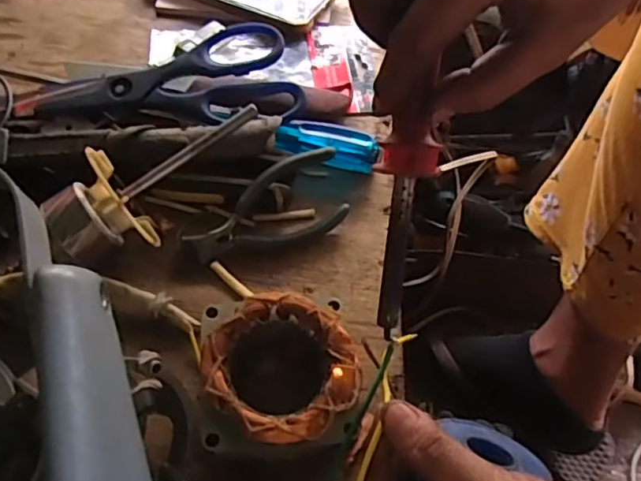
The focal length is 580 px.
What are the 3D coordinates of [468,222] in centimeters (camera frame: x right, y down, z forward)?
(16.9, -2.1, 67.6)

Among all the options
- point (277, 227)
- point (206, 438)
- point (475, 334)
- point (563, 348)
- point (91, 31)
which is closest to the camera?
point (206, 438)

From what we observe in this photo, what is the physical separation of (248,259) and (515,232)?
0.410 meters

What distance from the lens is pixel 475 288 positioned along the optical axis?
704mm

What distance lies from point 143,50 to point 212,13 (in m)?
0.069

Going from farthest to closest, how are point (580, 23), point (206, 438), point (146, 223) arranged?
1. point (146, 223)
2. point (206, 438)
3. point (580, 23)

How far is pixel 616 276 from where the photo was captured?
1.543 feet

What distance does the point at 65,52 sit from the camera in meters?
0.445

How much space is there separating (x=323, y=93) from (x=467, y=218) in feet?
1.018

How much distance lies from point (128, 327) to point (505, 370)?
0.429 metres

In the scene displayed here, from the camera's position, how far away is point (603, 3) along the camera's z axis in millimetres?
222

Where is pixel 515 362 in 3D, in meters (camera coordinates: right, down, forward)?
(0.201, 0.126, 0.621)

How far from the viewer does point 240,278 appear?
0.352 meters

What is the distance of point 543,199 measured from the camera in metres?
0.533

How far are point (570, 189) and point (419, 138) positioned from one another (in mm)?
297

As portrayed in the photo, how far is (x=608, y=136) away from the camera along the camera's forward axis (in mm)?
423

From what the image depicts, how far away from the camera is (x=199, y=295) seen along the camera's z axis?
0.344 m

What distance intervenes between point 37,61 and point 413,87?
13.02 inches

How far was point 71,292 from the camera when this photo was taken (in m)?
0.198

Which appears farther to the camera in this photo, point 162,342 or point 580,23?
point 162,342

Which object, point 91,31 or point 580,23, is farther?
point 91,31

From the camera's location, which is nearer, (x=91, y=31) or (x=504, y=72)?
(x=504, y=72)

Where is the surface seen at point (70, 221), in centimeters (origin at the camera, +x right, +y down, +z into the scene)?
(-13.8, -1.0, 31.6)
